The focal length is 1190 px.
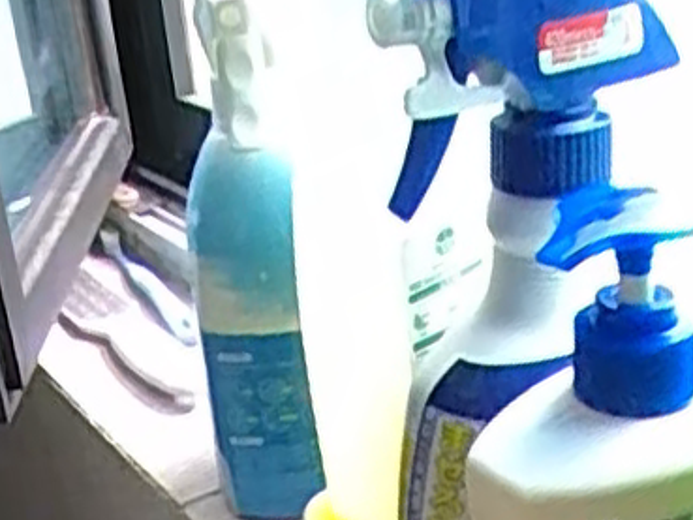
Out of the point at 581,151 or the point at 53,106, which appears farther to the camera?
the point at 53,106

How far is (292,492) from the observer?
0.51 meters

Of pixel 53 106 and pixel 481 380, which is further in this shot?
pixel 53 106

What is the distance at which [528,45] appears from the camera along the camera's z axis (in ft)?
1.05

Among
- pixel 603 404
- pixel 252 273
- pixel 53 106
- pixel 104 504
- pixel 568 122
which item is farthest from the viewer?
pixel 104 504

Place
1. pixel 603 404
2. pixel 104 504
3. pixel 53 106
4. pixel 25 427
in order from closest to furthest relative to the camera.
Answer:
pixel 603 404 → pixel 53 106 → pixel 25 427 → pixel 104 504

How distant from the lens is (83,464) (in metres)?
1.07

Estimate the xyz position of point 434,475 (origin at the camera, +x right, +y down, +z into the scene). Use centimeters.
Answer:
(2.6, 6.3, 35.2)

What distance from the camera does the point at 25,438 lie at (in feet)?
3.38

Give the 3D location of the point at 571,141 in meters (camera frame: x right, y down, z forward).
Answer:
(0.062, -0.033, 0.337)

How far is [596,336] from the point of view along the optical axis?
30.1 centimetres

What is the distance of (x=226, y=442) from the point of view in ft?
1.66

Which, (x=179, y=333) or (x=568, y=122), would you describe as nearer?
(x=568, y=122)

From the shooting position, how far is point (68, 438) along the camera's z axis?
1035 millimetres

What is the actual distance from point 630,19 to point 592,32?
0.042 feet

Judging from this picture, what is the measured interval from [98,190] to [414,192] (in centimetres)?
46.2

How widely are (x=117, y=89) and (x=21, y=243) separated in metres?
0.22

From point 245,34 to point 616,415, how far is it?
19.5 centimetres

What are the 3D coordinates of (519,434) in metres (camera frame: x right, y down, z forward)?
(0.043, 0.044, 0.304)

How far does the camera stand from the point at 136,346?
709 millimetres

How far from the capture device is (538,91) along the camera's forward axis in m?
0.33

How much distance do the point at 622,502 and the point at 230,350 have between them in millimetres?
239

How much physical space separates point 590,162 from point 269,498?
0.778ft
